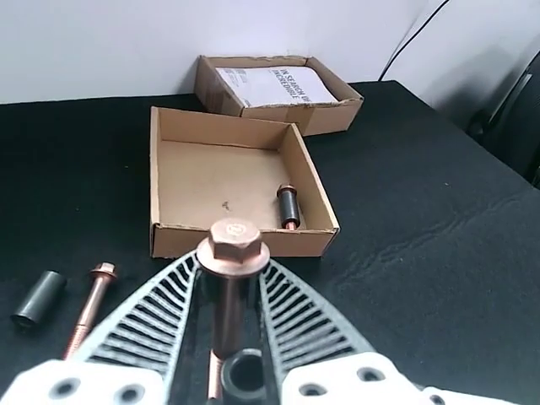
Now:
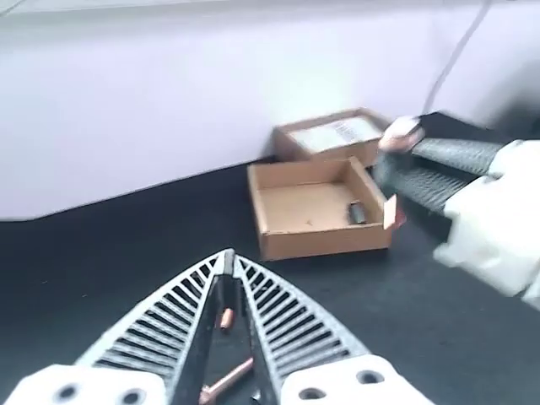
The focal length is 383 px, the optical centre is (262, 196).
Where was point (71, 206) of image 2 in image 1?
out of view
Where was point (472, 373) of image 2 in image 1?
out of view
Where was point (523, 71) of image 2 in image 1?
[483, 55]
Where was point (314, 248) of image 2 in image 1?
hidden
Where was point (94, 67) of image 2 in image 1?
out of view
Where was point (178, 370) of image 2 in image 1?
on the gripper
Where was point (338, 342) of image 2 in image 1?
on the gripper
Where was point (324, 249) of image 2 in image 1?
hidden
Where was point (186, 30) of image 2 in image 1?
out of view
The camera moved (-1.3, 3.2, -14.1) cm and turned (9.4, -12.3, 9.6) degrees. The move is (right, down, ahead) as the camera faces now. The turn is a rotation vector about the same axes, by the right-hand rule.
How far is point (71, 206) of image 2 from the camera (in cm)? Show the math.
Same point in image 1: out of view, so can't triangulate
Depth by eye ≈ 51.4 cm
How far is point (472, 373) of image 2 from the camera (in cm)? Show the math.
Same point in image 1: out of view, so can't triangulate
Depth by eye ≈ 33.3 cm
